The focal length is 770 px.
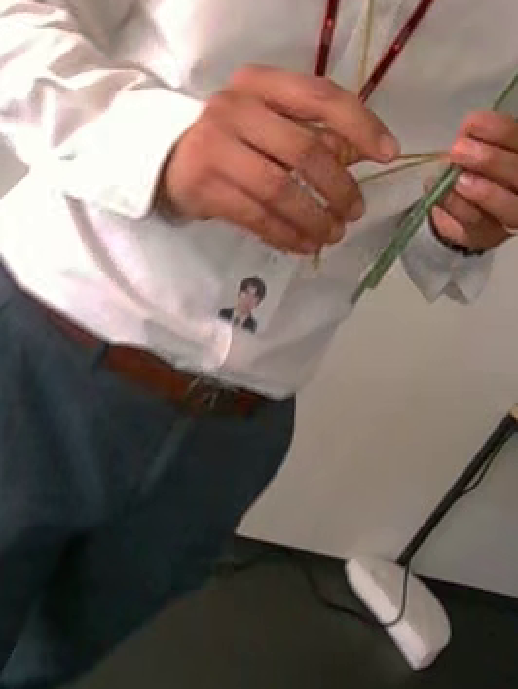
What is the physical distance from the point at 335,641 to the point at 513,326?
976 mm

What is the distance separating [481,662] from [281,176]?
2.271 metres

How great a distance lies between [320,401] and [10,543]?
1.382 m

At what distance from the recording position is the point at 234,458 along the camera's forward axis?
0.784 m

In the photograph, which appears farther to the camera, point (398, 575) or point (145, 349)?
point (398, 575)

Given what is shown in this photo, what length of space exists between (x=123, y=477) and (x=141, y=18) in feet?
1.327

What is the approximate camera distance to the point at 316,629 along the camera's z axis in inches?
81.23

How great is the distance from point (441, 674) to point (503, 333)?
97.6cm

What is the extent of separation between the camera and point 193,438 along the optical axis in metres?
0.735

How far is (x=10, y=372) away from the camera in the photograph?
0.679m

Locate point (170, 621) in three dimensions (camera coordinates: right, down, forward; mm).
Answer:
(-217, 685, 1826)

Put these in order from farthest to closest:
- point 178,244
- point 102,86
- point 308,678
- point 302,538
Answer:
point 302,538 → point 308,678 → point 178,244 → point 102,86

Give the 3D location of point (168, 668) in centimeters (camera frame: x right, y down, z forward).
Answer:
(-20.7, 74.6, 169.0)

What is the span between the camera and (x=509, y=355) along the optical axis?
212.7 cm

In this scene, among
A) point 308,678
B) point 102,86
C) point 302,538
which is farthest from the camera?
point 302,538

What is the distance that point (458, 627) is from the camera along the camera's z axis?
7.850 ft

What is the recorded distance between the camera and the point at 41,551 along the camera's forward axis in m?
0.740

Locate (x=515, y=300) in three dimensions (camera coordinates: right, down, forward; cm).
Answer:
(65.8, -10.9, 204.3)

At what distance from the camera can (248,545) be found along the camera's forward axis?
225.5 centimetres

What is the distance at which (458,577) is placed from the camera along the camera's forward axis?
100.18 inches

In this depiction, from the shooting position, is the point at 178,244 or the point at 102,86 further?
the point at 178,244

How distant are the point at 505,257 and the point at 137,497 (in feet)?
4.824

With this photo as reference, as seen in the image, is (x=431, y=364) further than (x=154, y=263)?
Yes
